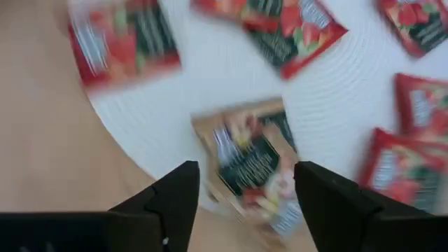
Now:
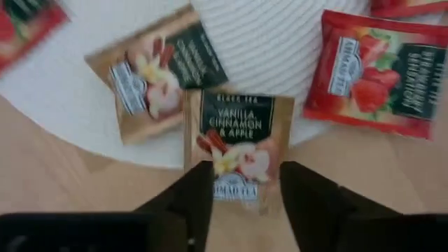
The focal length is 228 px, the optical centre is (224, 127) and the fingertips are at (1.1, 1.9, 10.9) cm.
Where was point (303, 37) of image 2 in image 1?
[354, 139]
